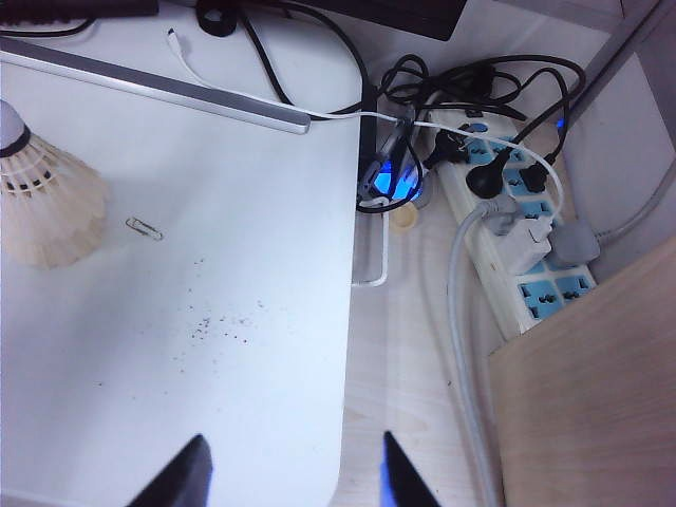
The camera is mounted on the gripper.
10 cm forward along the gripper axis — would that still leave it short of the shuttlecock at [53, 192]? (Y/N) Y
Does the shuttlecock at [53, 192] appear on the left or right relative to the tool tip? left
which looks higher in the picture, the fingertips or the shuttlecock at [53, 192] the shuttlecock at [53, 192]
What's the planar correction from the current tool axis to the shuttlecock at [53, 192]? 16.0 cm left, then 3.3 cm down
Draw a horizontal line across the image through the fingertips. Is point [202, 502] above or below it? below
